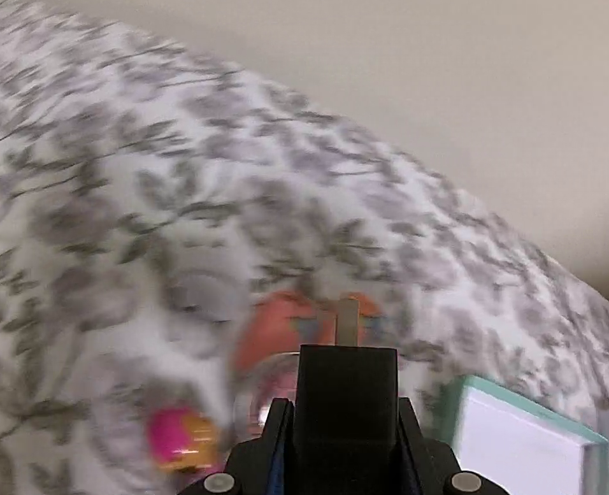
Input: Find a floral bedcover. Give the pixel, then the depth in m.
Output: (20, 267), 0.23 m
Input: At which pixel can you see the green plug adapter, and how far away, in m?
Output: Green plug adapter not found
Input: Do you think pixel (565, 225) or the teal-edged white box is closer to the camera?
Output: The teal-edged white box
